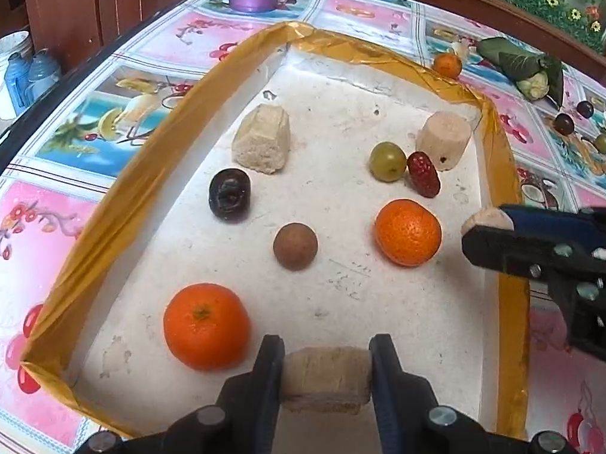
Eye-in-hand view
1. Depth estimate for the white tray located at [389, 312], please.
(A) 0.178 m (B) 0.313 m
A
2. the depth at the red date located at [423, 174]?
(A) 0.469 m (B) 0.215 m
B
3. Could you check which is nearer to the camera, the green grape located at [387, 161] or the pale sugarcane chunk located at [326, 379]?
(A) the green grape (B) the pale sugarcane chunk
B
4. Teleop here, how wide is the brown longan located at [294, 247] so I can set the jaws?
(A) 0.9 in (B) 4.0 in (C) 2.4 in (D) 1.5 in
A
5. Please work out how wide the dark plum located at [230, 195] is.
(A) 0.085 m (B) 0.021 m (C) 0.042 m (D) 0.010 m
B
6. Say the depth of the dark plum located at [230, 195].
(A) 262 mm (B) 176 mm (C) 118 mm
B
